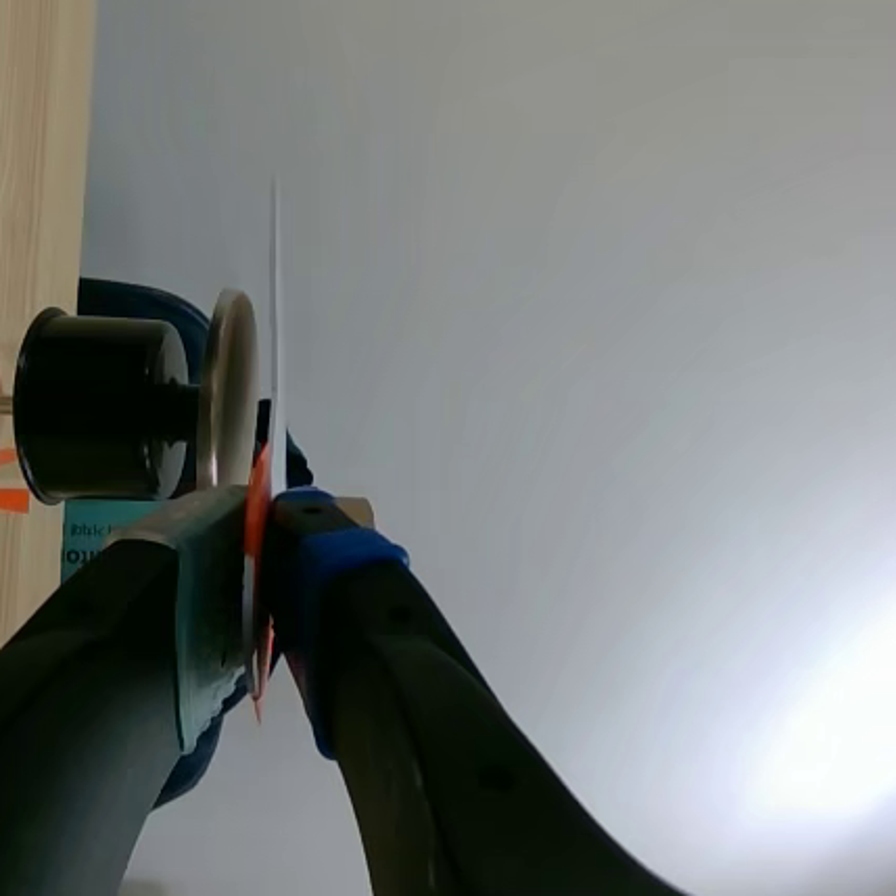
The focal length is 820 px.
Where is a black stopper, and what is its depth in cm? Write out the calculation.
Location: (103, 395)
Edge pixels: (105, 318), (105, 498)
Span in pixels = 498 − 318 = 180 px
Actual span ≈ 3.5 cm
Distance from the camera = focal length × actual span ÷ span in pixels = 820 × 3.5 ÷ 180 = 15.9 cm
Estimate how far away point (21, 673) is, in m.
0.08
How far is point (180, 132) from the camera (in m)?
0.86
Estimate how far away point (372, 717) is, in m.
0.08
